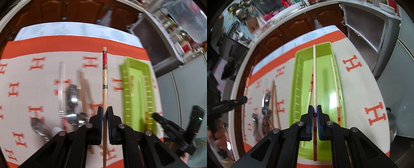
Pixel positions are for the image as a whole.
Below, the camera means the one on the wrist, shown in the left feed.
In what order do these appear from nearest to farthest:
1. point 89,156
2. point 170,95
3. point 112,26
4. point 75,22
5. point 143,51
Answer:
1. point 89,156
2. point 75,22
3. point 143,51
4. point 170,95
5. point 112,26

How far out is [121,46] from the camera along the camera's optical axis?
0.357 metres

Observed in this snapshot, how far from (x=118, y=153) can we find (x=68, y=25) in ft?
1.767

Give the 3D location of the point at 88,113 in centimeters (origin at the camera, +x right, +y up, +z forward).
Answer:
(-4.1, -8.0, 22.3)

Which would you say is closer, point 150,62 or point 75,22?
point 75,22

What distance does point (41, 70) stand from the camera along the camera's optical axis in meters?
0.209

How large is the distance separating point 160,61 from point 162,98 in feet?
1.049

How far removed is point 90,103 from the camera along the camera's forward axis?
0.235 meters

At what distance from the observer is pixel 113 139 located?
0.064 metres

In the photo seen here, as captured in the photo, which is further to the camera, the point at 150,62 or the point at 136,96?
the point at 150,62

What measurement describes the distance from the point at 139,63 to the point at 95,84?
19.4 centimetres

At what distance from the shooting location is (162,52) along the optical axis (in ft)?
1.885

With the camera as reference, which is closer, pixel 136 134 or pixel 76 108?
pixel 136 134

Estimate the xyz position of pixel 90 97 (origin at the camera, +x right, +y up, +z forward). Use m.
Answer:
(-0.036, -0.039, 0.239)

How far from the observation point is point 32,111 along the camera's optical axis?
0.165 meters

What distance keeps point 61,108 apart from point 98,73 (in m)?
0.151

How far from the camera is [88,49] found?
0.947ft

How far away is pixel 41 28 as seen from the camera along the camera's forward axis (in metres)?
0.252

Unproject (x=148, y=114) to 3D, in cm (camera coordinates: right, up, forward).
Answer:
(17.0, -11.4, 28.3)

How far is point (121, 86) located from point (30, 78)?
29.5cm

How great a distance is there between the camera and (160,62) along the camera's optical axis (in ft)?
1.972

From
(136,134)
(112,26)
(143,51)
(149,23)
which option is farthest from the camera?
(112,26)

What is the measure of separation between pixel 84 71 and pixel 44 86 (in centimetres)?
12.9
